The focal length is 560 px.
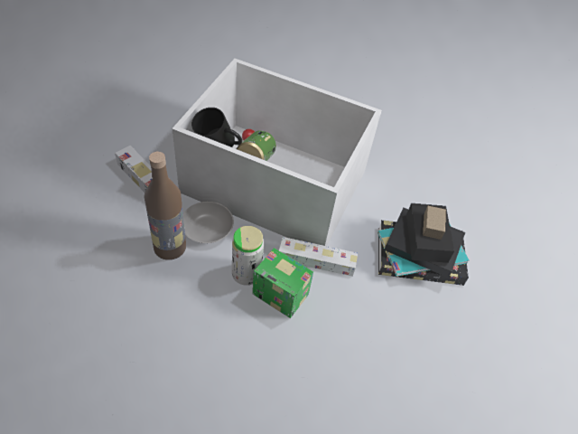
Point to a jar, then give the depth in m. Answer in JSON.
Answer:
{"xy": [247, 253], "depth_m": 1.170}

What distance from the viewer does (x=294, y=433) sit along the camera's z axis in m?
1.075

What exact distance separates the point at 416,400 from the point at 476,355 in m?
0.180

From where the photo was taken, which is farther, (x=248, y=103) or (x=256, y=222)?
(x=248, y=103)

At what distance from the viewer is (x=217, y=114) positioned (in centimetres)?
130.5

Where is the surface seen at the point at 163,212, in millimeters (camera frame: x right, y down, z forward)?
(-260, -8, 1159)

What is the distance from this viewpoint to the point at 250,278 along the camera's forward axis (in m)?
1.245

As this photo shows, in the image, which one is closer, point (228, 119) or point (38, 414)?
point (38, 414)

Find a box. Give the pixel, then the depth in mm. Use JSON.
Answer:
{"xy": [434, 222], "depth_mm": 1238}

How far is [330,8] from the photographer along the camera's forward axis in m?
2.016

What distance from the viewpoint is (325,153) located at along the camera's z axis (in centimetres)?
151.7

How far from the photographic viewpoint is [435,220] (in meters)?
1.243

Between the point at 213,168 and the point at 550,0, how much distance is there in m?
1.665

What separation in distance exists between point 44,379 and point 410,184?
994 mm

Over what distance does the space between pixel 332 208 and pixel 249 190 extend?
207 millimetres

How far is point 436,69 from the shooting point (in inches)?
72.54

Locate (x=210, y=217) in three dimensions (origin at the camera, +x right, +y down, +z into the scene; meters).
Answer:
(-0.193, 0.001, 1.377)

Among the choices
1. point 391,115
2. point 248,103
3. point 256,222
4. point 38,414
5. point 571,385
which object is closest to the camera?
point 38,414

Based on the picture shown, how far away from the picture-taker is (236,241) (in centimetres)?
116.6
